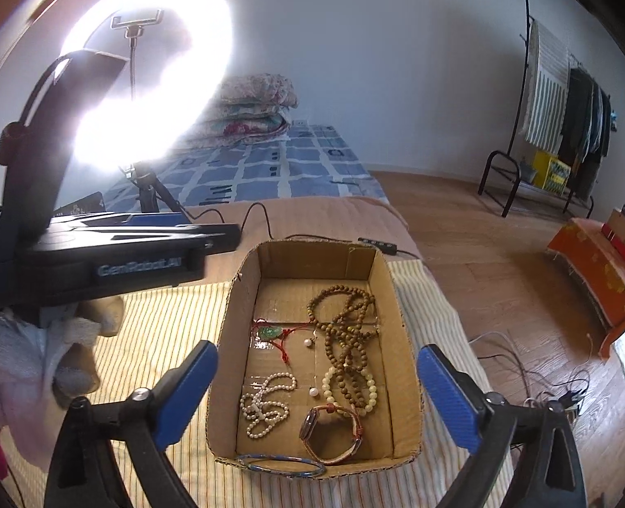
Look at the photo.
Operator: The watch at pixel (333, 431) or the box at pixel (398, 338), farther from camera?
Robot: box
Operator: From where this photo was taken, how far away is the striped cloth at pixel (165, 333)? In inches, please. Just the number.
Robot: 11.2
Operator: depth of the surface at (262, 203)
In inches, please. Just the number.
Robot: 21.7
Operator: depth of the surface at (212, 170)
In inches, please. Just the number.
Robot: 30.9
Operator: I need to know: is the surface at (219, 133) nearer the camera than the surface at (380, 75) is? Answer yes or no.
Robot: Yes.
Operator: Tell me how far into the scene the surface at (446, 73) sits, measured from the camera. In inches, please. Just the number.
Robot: 47.0
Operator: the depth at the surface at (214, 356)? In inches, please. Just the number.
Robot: 4.0
